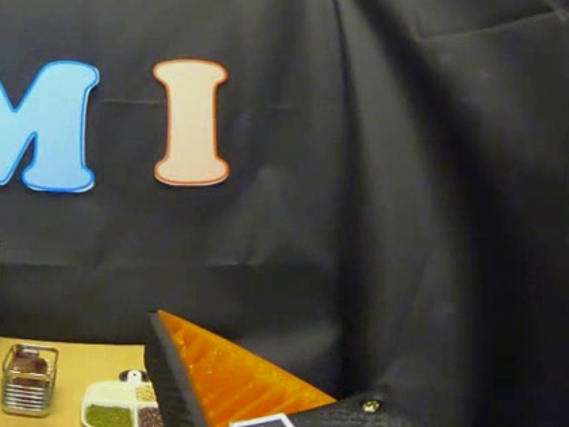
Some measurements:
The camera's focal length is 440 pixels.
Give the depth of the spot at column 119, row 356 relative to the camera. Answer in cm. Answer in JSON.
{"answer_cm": 73.4}

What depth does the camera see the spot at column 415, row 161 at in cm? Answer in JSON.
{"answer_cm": 86.3}

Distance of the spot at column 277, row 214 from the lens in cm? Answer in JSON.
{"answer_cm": 95.8}

